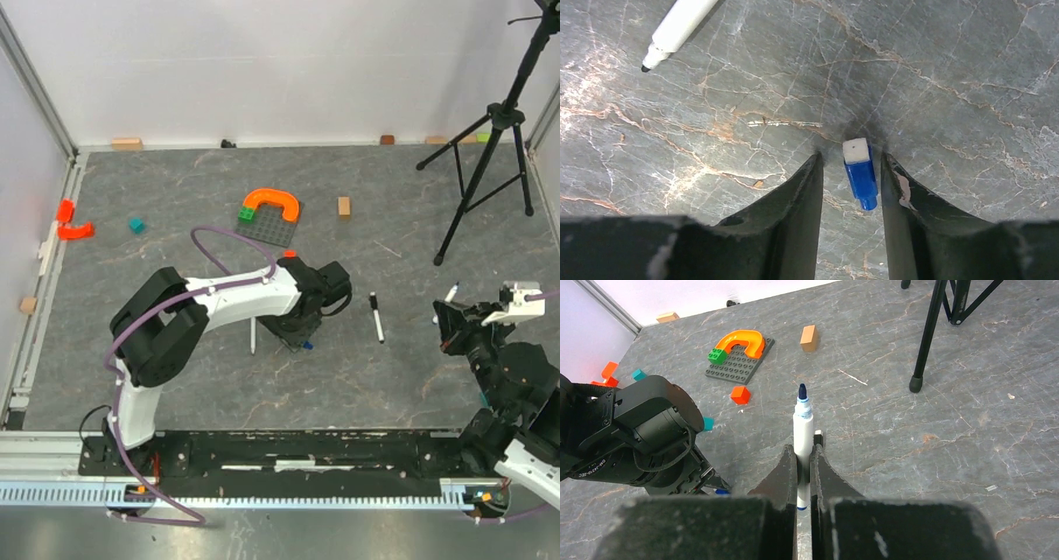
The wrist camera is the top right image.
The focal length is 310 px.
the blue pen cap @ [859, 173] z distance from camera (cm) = 14
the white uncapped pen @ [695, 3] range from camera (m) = 0.10
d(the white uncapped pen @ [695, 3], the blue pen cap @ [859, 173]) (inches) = 4
